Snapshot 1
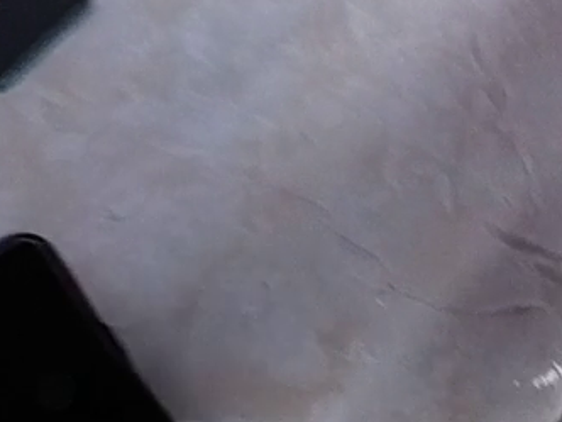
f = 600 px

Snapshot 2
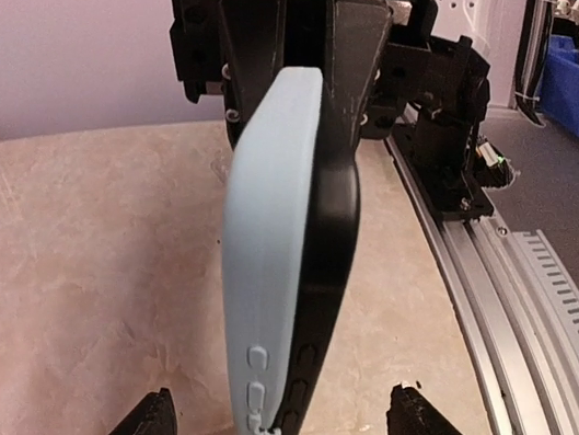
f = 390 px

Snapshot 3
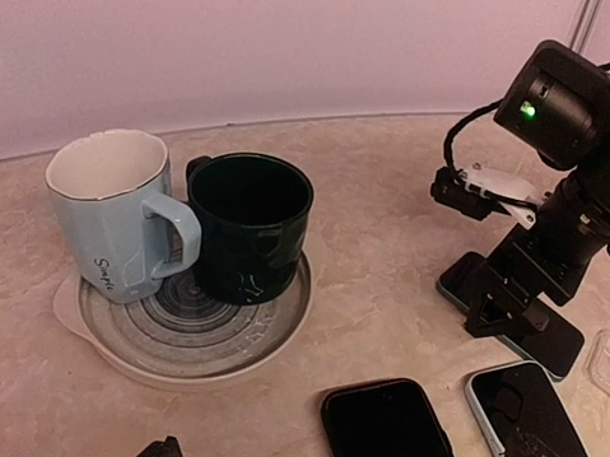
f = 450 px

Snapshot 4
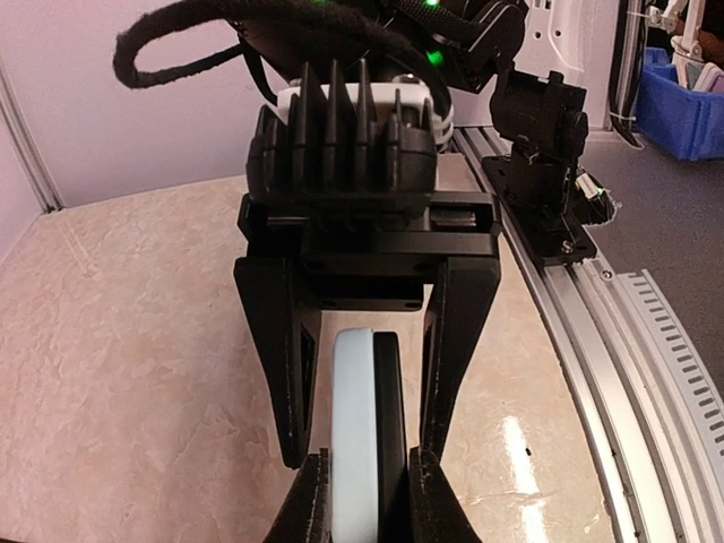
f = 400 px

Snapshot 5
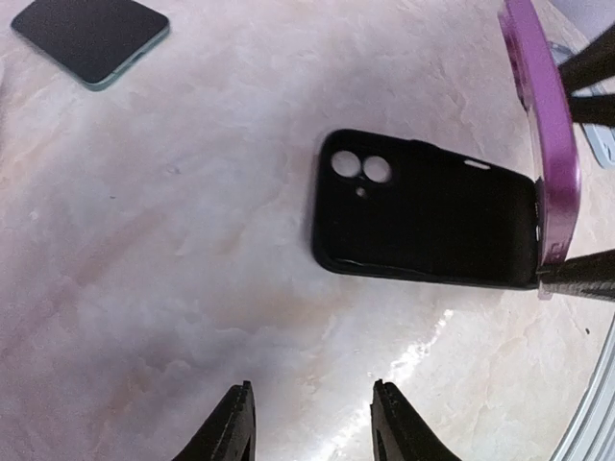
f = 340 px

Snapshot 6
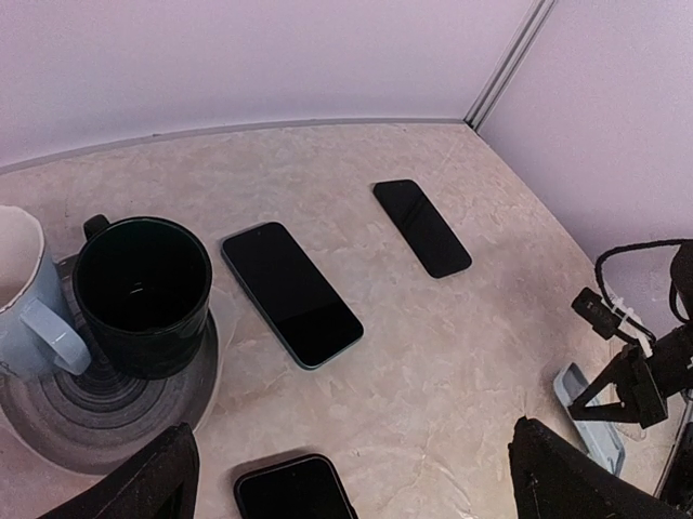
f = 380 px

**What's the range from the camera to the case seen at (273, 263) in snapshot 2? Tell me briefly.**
50 millimeters.

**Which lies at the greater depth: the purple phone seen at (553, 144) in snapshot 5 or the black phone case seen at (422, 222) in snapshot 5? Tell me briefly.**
The black phone case sits farther back.

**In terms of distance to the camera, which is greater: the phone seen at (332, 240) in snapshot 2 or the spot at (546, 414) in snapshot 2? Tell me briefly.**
The spot at (546, 414) in snapshot 2 lies farther out.

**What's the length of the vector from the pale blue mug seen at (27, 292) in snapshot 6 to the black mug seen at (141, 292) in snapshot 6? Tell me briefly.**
Best guess: 117 millimeters.

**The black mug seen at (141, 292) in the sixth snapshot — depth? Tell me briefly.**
It's about 265 millimeters away.

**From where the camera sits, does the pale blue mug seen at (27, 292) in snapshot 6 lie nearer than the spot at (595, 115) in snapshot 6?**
Yes.

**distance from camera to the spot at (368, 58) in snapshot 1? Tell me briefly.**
It's roughly 285 millimeters from the lens.

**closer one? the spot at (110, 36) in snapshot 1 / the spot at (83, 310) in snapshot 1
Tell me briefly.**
It's the spot at (83, 310) in snapshot 1.

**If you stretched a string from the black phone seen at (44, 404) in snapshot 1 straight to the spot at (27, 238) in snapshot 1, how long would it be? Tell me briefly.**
Around 62 millimeters.

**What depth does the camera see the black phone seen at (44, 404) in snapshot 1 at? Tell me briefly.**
I'd estimate 189 millimeters.

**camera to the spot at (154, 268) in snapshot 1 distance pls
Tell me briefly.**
I'd estimate 227 millimeters.

